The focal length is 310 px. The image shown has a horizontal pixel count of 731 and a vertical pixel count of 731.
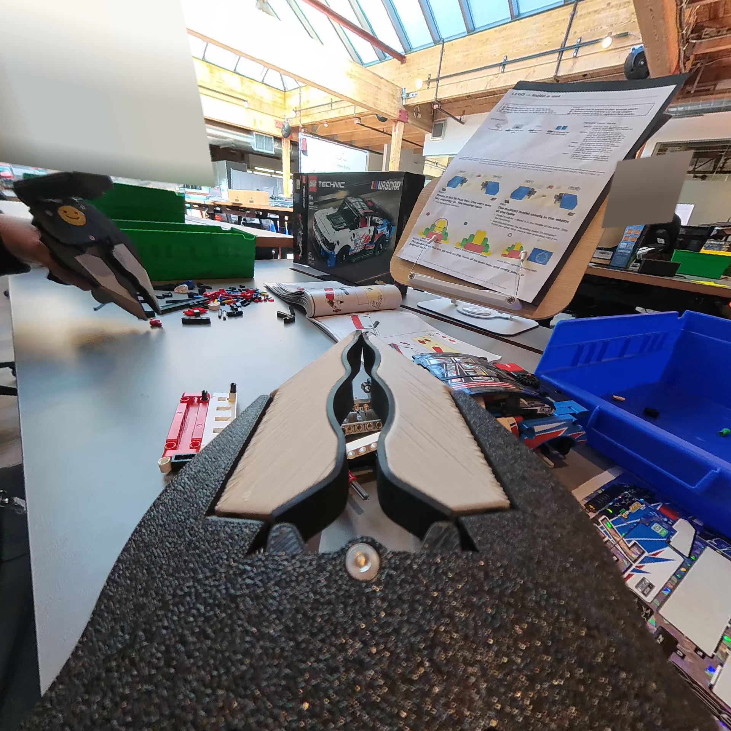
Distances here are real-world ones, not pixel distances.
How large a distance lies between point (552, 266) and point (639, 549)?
1.372ft

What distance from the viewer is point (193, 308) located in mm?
512

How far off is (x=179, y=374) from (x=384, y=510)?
0.333 meters

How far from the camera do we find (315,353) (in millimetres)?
415

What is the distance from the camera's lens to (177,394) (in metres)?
0.301

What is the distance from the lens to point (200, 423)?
10.02 inches

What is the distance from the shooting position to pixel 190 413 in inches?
10.65

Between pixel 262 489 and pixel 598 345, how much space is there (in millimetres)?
390

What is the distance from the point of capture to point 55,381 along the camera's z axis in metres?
0.301

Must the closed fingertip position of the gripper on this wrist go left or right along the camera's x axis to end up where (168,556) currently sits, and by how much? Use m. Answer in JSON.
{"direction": "left", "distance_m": 0.035}

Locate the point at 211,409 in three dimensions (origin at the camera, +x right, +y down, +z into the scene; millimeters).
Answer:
(-138, 39, 275)

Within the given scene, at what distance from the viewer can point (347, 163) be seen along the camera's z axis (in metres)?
3.460

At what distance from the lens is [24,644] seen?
7.34 inches

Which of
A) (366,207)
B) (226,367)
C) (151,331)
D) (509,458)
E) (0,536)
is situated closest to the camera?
(509,458)

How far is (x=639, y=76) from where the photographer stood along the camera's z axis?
4.306m

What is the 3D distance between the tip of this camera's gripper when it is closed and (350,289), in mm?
430

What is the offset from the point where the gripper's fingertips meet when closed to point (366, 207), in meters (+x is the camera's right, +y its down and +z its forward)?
(0.004, -0.369, 0.591)

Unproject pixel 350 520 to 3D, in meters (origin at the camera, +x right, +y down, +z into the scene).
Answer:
(-0.009, 0.100, 0.198)

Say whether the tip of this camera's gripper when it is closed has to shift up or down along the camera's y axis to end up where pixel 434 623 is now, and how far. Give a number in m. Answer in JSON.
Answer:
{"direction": "down", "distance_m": 0.052}

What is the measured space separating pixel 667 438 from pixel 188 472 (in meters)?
0.307

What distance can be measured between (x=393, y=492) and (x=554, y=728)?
0.041 m

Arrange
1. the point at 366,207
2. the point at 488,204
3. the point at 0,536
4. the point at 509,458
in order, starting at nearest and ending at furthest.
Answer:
the point at 509,458 < the point at 0,536 < the point at 488,204 < the point at 366,207

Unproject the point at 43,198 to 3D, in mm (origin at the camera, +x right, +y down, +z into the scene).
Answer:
(-369, -192, 352)

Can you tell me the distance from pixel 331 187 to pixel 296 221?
8.18 inches

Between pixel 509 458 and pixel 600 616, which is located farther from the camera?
pixel 509 458

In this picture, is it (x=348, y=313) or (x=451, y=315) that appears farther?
(x=451, y=315)
